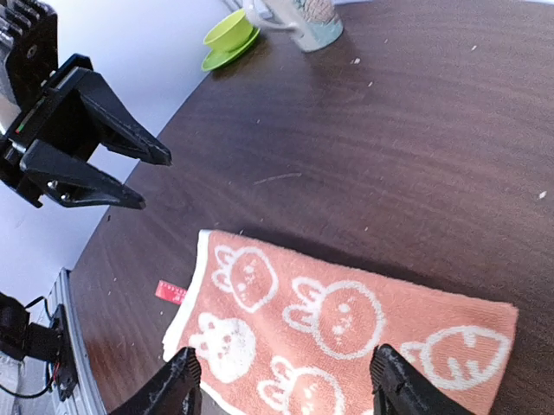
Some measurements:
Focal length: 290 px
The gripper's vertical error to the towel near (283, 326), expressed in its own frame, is 63 mm down.
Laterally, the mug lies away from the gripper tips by 39 mm right.
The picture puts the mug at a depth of 334 mm.
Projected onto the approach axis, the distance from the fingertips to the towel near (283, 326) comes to 77 mm.
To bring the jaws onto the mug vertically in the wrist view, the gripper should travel 175 mm up.
